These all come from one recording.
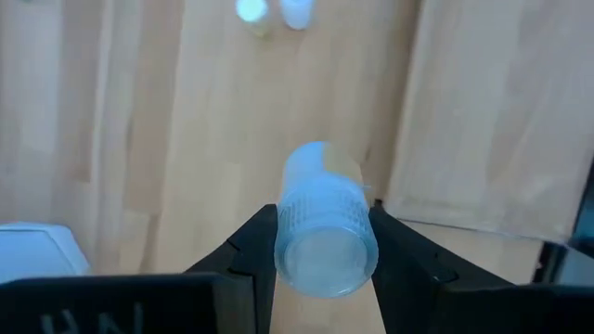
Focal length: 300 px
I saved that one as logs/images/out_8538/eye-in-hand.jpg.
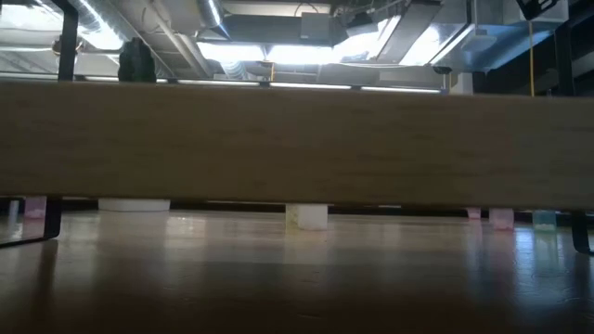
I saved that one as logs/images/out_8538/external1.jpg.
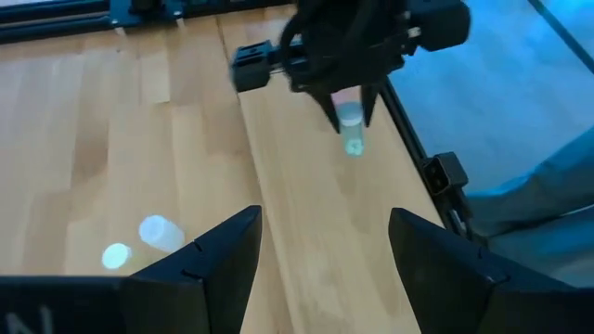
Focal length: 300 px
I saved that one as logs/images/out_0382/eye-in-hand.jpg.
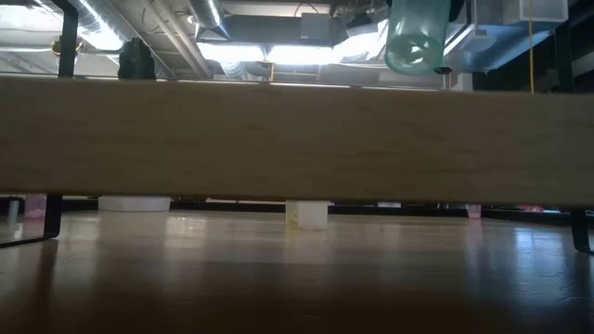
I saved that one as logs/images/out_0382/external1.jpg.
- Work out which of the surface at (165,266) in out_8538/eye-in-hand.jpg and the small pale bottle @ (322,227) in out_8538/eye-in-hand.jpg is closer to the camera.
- the small pale bottle @ (322,227) in out_8538/eye-in-hand.jpg
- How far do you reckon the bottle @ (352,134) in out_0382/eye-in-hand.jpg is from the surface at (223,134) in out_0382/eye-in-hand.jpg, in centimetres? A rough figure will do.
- 22 cm
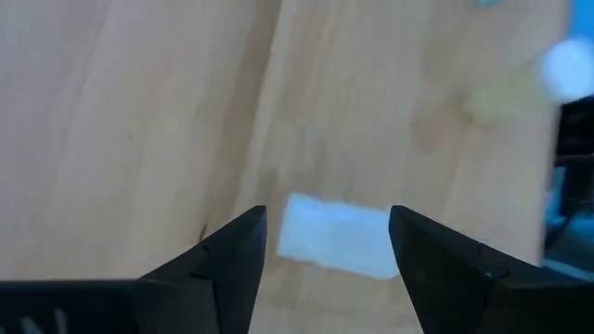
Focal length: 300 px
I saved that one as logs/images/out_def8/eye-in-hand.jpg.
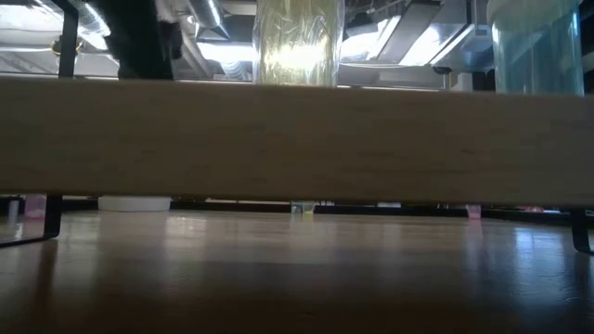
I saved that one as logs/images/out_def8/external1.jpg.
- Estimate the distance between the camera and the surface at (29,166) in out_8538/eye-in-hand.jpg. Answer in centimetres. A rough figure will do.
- 38 cm
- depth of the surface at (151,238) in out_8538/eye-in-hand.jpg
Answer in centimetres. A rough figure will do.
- 39 cm
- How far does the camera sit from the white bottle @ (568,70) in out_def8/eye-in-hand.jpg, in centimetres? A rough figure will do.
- 13 cm
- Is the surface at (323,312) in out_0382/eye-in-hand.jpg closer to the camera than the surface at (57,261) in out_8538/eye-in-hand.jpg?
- yes
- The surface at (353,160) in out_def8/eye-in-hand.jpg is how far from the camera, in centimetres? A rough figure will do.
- 18 cm
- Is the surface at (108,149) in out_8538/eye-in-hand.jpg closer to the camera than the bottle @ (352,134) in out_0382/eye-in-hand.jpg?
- no
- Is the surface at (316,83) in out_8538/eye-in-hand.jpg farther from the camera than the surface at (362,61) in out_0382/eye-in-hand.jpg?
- yes
